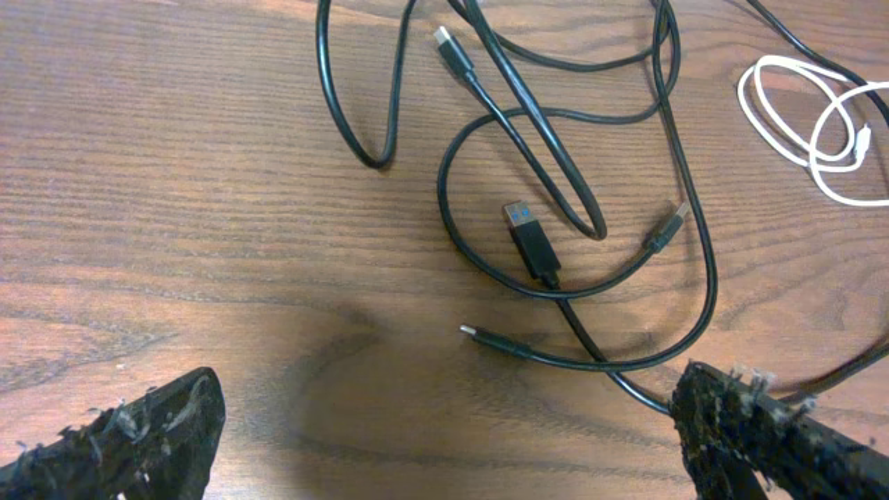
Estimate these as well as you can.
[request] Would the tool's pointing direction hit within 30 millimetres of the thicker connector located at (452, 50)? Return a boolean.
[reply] false
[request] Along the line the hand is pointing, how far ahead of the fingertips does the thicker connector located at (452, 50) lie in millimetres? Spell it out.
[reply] one hundred ninety-four millimetres
